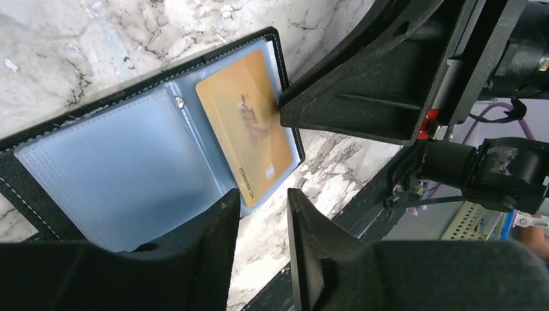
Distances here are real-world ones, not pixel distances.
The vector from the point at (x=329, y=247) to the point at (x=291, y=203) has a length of 5 centimetres.
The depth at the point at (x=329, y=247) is 7 centimetres.
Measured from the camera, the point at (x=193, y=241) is 8 centimetres away.
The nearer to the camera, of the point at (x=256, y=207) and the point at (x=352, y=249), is the point at (x=352, y=249).
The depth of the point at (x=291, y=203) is 12 centimetres.
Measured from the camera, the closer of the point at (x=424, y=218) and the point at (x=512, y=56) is the point at (x=512, y=56).
